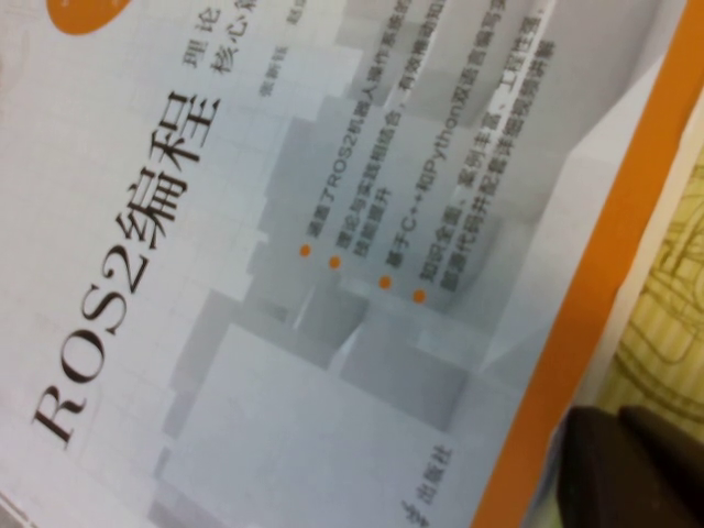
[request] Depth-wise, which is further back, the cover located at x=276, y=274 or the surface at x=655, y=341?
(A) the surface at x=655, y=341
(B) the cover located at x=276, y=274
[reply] B
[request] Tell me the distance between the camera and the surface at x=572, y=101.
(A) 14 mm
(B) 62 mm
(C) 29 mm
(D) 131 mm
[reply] D
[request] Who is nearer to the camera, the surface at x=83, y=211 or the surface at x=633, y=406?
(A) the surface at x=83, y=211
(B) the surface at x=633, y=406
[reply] B
